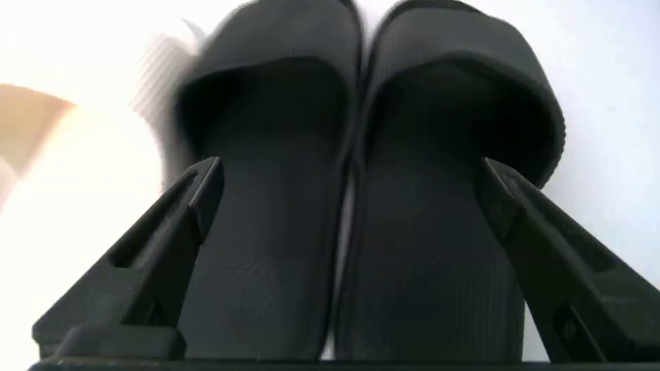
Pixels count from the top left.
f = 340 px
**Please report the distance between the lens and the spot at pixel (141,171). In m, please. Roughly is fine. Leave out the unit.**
0.18

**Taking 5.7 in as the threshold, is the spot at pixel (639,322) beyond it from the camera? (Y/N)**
N

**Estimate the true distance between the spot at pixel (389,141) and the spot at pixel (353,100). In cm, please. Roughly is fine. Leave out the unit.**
3

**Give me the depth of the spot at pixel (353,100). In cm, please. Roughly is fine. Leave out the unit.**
17

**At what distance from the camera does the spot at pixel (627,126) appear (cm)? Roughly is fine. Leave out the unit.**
22

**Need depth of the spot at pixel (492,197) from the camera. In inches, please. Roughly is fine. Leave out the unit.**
4

